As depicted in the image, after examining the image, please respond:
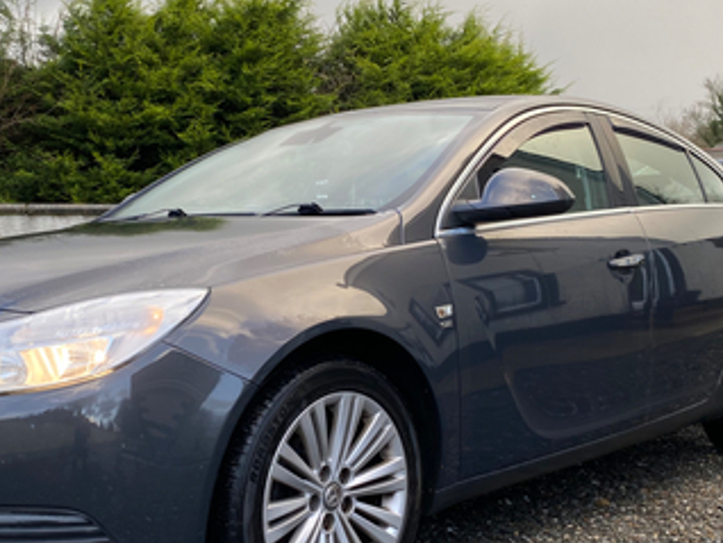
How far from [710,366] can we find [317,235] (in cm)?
206

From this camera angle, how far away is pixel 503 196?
3.17 m

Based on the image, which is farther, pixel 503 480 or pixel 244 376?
pixel 503 480

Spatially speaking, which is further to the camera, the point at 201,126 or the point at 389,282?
the point at 201,126

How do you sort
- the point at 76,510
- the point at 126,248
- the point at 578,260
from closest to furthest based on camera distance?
1. the point at 76,510
2. the point at 126,248
3. the point at 578,260

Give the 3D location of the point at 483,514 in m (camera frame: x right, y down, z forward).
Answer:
(0.46, 0.93, 3.91)

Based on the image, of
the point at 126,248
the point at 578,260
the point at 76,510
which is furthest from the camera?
the point at 578,260

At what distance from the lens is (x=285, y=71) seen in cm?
1322

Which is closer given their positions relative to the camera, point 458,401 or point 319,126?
point 458,401

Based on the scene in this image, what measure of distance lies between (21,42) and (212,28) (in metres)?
3.14

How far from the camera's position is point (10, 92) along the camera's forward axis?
13458 millimetres

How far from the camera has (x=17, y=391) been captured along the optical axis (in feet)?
7.53

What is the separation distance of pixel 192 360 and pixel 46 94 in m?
11.7

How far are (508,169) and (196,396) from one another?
4.53ft

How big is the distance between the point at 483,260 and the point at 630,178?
117 centimetres

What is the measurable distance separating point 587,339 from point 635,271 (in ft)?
1.43

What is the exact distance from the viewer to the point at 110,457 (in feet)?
7.53

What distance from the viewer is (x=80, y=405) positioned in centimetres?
228

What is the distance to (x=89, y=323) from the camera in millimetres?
2388

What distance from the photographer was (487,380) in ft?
10.1

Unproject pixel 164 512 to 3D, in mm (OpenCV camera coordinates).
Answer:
(-460, 563, 2361)

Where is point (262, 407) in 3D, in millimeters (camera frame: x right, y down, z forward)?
(-248, 341, 2540)

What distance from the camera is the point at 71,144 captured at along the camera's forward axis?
1284 centimetres
